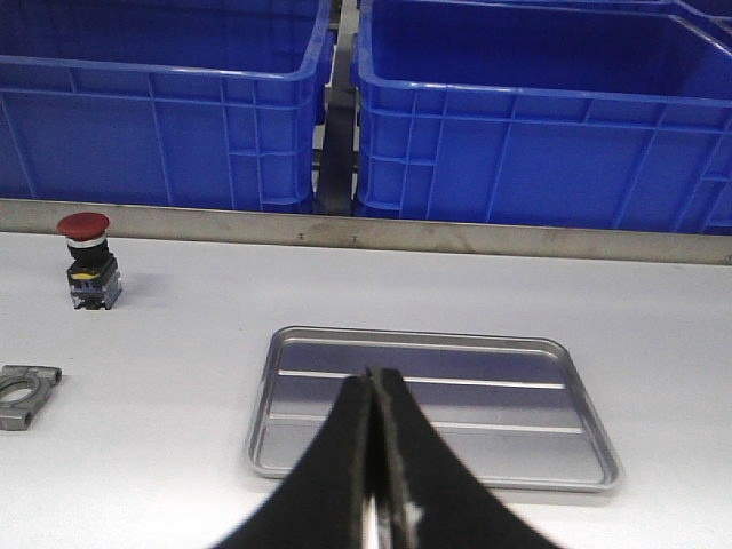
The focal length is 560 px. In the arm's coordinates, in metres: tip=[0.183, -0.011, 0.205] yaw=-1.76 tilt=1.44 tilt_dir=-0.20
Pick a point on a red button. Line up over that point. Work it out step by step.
Red button: pixel (90, 260)
Going straight down, the gripper lands: below the image
Gap right in the image ≈ -0.222 m
Gap up in the image ≈ 0.320 m
Image right, in the arm's axes = (cos(yaw), sin(yaw)) = (cos(-1.76), sin(-1.76)) = (-0.188, -0.982)
Image up, in the arm's axes = (-sin(yaw), cos(yaw)) = (0.982, -0.188)
Move = gap right · image right + gap up · image up = -0.222 · (-0.188, -0.982) + 0.320 · (0.982, -0.188) = (0.356, 0.158) m
Goal = tip + move = (0.183, -0.011) + (0.356, 0.158) = (0.539, 0.147) m
Length of the move = √(0.356² + 0.158²) = 0.389 m
Lined up before moving (within 0.02 m)? 0.389 ≥ 0.02, so no
